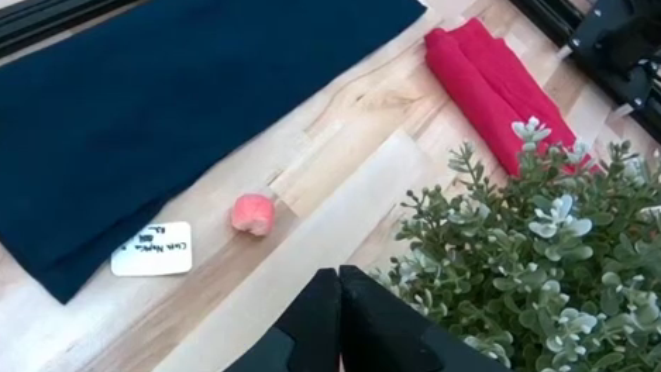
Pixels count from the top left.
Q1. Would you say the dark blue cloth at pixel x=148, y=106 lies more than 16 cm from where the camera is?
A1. yep

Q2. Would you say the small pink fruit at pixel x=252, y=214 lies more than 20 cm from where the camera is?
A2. yep

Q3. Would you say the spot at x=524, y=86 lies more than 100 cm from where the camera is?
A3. nope

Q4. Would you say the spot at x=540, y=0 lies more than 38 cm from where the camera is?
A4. yep

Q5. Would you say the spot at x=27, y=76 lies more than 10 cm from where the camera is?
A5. yep

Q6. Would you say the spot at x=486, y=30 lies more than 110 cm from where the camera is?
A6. nope

